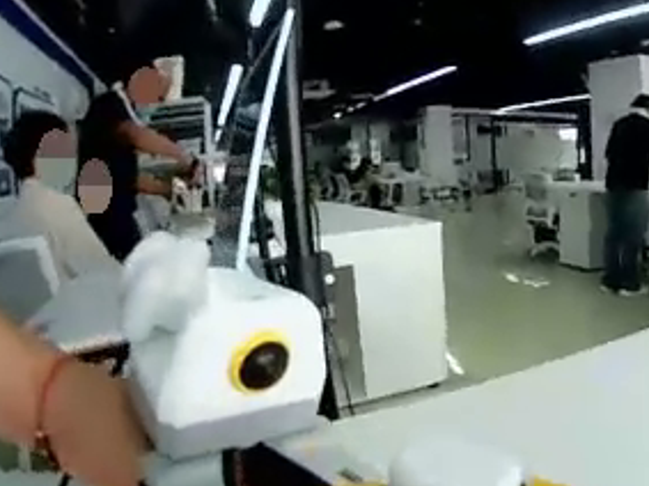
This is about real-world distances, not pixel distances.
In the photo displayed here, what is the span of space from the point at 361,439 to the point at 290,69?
39.5 cm

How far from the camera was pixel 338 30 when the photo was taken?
16.543 ft

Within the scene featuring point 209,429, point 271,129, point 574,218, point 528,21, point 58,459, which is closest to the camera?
point 209,429

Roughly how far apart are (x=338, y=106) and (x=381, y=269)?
12.307ft

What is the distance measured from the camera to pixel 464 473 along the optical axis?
9.8cm

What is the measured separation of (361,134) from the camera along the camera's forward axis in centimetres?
530.4

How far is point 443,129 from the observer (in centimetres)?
514.3

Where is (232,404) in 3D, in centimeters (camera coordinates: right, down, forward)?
(-3.7, 5.9, 17.4)

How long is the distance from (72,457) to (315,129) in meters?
5.22

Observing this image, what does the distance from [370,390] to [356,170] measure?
3620mm

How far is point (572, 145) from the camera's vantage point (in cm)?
484.6

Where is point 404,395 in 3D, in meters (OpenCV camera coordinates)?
(0.332, 0.658, 1.988)

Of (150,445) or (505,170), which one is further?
(505,170)

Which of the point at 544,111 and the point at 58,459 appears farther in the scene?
the point at 544,111

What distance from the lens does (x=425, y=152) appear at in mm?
5184

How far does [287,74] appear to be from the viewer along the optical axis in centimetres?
51.9

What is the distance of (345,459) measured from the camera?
0.20 m

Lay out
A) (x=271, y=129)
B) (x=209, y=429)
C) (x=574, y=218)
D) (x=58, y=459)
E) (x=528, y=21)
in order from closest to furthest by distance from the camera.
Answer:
(x=209, y=429), (x=58, y=459), (x=271, y=129), (x=574, y=218), (x=528, y=21)

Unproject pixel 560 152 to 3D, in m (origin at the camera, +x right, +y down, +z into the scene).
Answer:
(2.594, -1.063, 4.871)

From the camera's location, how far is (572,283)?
3.31 metres

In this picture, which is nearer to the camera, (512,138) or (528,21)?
(528,21)

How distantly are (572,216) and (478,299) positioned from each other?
1.27 meters

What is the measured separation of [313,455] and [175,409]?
0.227ft
